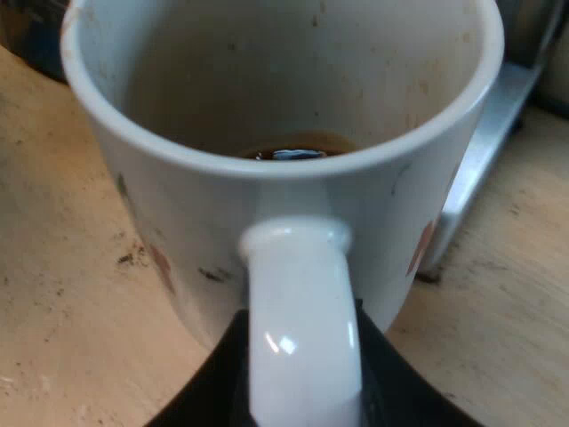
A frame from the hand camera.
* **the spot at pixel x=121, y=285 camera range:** 31 centimeters
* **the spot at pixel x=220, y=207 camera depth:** 10 centimeters
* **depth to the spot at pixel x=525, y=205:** 33 centimeters
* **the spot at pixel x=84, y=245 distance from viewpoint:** 32 centimeters
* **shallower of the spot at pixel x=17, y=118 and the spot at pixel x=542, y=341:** the spot at pixel x=542, y=341
